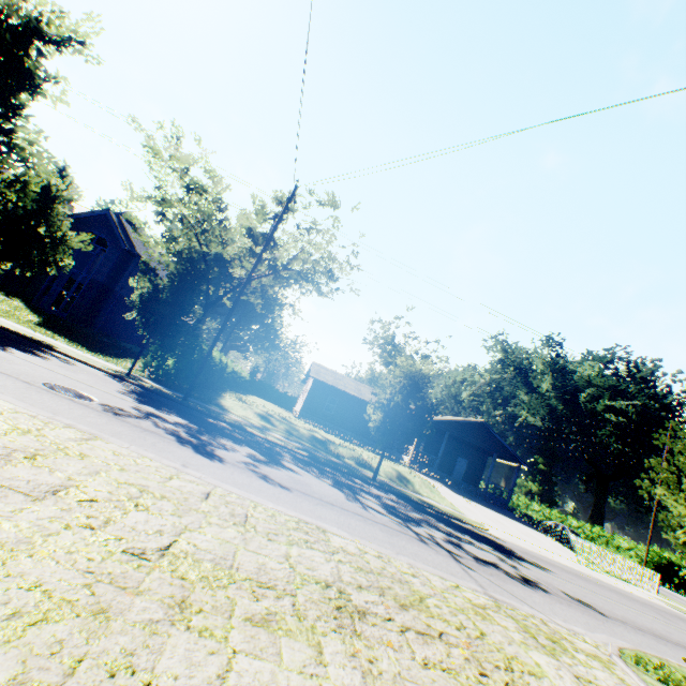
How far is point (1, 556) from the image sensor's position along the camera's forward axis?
2.33 metres

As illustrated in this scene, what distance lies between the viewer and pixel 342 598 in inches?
152

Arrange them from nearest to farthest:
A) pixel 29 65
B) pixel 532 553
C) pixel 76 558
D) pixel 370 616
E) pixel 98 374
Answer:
pixel 76 558 → pixel 370 616 → pixel 29 65 → pixel 98 374 → pixel 532 553

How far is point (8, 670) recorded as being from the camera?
1581mm

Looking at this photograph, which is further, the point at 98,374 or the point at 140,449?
the point at 98,374

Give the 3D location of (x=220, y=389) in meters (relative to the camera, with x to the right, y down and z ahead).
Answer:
(-9.11, 3.46, 25.45)

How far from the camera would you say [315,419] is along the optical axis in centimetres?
3378

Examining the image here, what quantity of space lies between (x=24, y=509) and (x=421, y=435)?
612 inches

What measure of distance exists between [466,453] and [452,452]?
1571mm

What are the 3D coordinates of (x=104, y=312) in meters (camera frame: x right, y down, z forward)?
(-18.96, -2.43, 27.27)

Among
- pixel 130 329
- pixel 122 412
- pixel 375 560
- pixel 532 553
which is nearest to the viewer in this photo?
pixel 375 560

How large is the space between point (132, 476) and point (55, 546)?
2.05 meters

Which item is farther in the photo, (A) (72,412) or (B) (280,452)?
(B) (280,452)

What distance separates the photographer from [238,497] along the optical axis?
575 cm

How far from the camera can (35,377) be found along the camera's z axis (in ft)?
26.3

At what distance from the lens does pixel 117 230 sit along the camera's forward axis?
1041 inches

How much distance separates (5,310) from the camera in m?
20.0

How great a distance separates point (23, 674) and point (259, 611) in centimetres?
183

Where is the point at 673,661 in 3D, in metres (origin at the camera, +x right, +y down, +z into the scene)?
(6.82, 6.58, 7.08)

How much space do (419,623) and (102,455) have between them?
15.8ft

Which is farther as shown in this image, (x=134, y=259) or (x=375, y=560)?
(x=134, y=259)

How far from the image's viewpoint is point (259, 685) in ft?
7.06

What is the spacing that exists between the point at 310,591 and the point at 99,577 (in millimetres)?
2110
